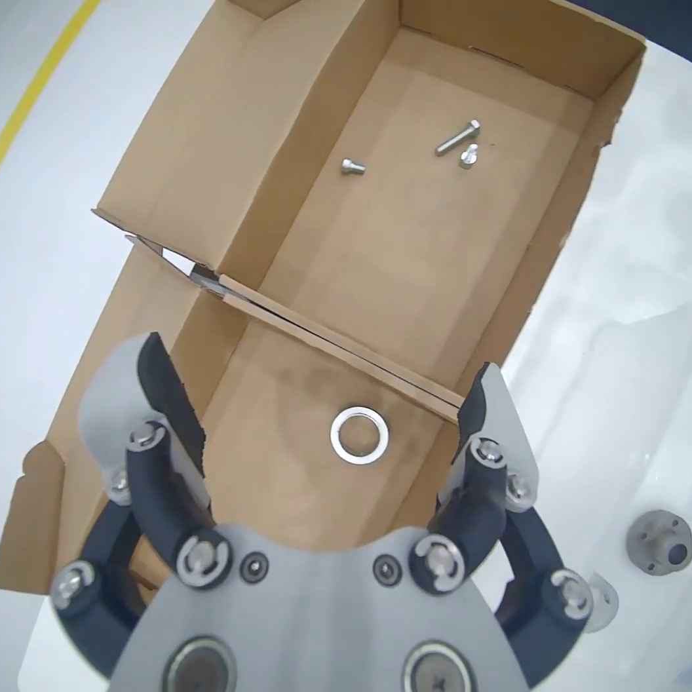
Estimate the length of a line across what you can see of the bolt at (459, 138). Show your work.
True size ≈ 4.2 cm
Opposite edges: (438, 155), (479, 124)
Size in the image = √((479 - 438)² + (155 - 124)²) = 51 px
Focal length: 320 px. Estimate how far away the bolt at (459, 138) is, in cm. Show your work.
Depth = focal length × true size / size in the image = 320 × 4.2 / 51 = 26.4 cm
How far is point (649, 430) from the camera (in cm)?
25.0
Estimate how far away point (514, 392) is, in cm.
26.7
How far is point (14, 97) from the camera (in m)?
1.19
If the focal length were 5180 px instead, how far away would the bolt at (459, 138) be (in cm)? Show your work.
Depth = focal length × true size / size in the image = 5180 × 4.2 / 51 = 426.6 cm
